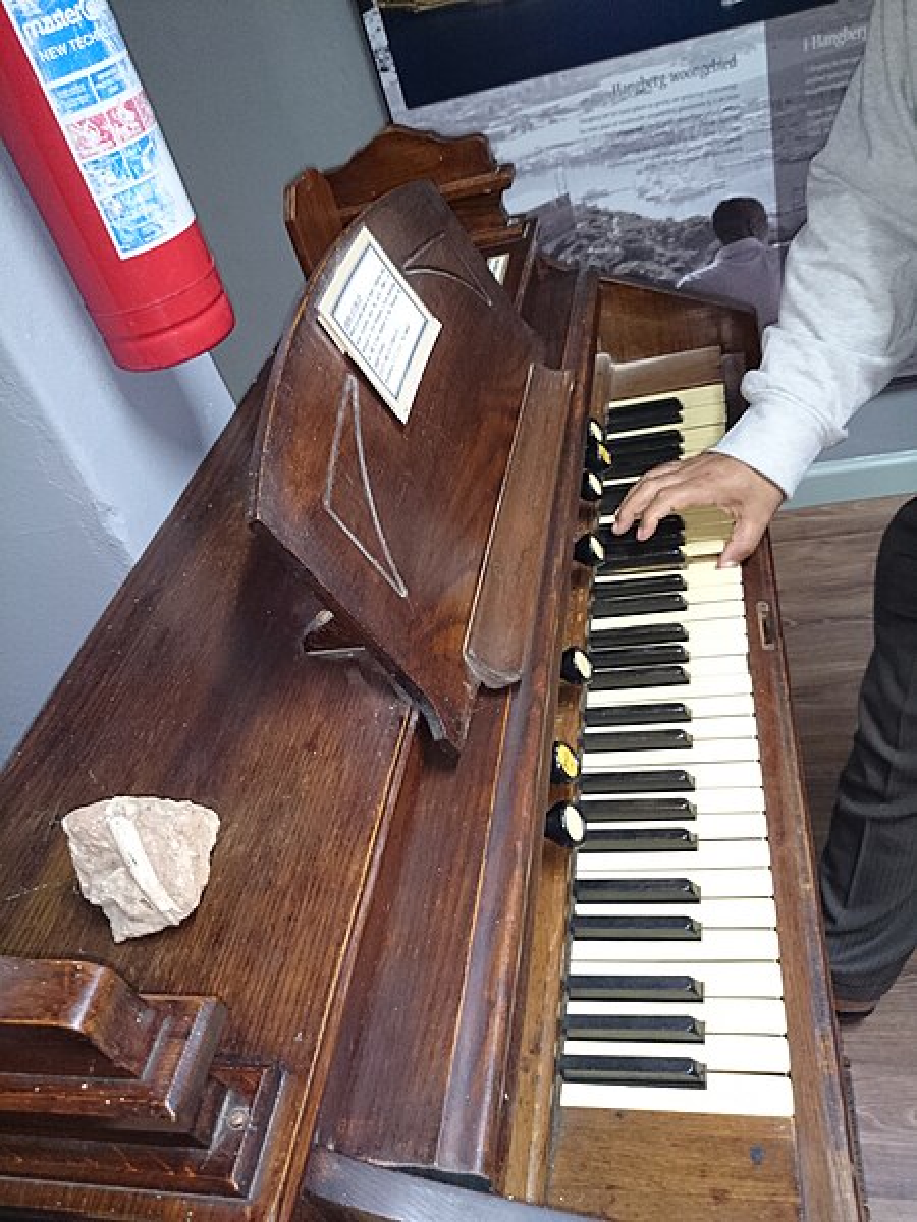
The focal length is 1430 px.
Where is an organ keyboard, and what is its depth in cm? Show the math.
Position in the image: (683, 844)
Edge pixels: (665, 398), (677, 1106)
Size in pixels = √((677 - 665)² + (1106 - 398)²) = 708 px
Real size ≈ 49.2 cm
Distance = focal length × real size / size in pixels = 1430 × 49.2 / 708 = 99.4 cm
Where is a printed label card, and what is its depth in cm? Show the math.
Position in the image: (380, 322)
Edge pixels: (351, 243), (406, 422)
Size in pixels = √((406 - 351)² + (422 - 243)²) = 187 px
Real size ≈ 12.7 cm
Distance = focal length × real size / size in pixels = 1430 × 12.7 / 187 = 97.1 cm
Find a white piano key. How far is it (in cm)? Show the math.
Position in the image: (691, 1100)
Edge pixels: (561, 1098), (791, 1094)
Size in pixels = √((791 - 561)² + (1098 - 1094)²) = 230 px
Real size ≈ 14.2 cm
Distance = focal length × real size / size in pixels = 1430 × 14.2 / 230 = 88.3 cm
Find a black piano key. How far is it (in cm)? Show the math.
Position in the image: (634, 1072)
Edge pixels: (561, 1068), (706, 1074)
Size in pixels = √((706 - 561)² + (1074 - 1068)²) = 145 px
Real size ≈ 9.1 cm
Distance = focal length × real size / size in pixels = 1430 × 9.1 / 145 = 89.7 cm
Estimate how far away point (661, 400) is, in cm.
139.3
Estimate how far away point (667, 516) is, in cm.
123.0
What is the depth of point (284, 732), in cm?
89.3
